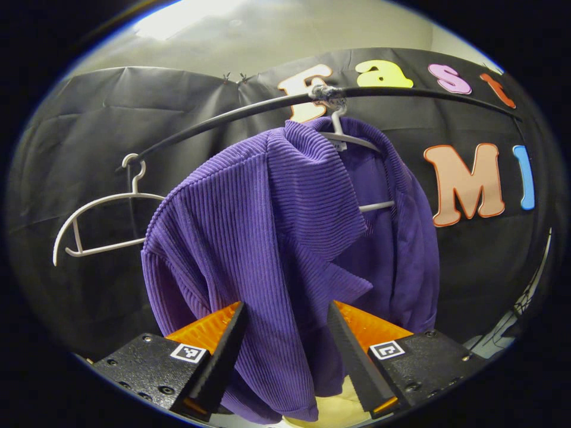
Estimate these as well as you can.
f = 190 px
Operator: how far away is the point at (185, 333) from the point at (424, 156)
A) 2312 mm
B) 4303 mm
C) 668 mm
D) 1242 mm
Robot: C) 668 mm
Operator: how far away is the point at (157, 297) from the point at (336, 292)
A) 18 mm
B) 144 mm
C) 36 mm
D) 72 mm
Robot: B) 144 mm
Operator: how far away is the point at (173, 285) from the point at (149, 141)
A) 608 mm
B) 1265 mm
Robot: A) 608 mm
